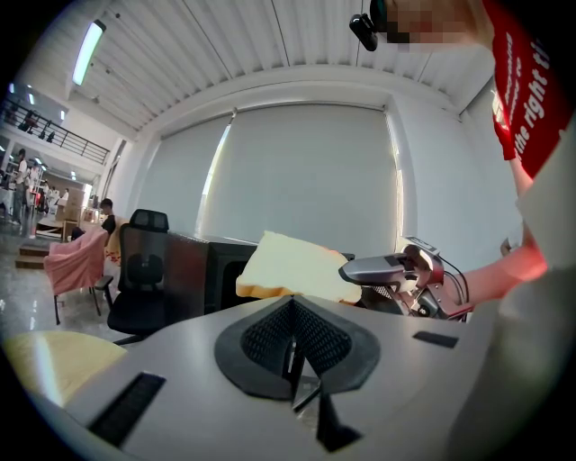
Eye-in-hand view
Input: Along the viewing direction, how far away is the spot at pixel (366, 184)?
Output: ~99.6 cm
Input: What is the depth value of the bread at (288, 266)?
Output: ~15.1 cm
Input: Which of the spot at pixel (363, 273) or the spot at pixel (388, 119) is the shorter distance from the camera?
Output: The spot at pixel (363, 273)
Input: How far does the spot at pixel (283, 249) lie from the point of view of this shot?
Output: ~17.3 cm
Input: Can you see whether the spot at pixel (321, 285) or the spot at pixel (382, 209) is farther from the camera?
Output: The spot at pixel (382, 209)
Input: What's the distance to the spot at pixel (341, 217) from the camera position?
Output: ~101.1 cm
